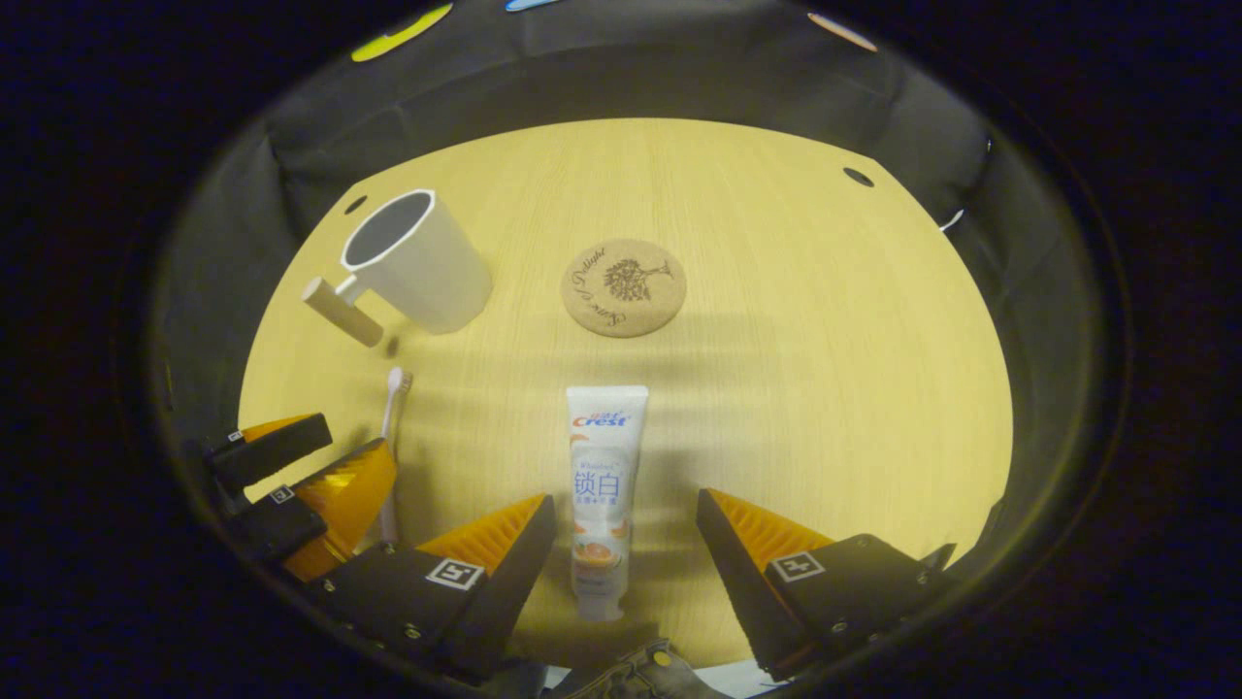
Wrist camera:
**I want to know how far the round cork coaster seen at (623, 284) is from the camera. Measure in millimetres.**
Estimated at 227 millimetres.

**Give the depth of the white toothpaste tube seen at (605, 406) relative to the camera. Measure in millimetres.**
About 187 millimetres.

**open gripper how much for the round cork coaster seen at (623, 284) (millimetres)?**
Approximately 95 millimetres.

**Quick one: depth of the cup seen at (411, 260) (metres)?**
Its depth is about 0.143 metres.

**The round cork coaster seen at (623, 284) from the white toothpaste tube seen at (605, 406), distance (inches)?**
Looks like 4.1 inches.

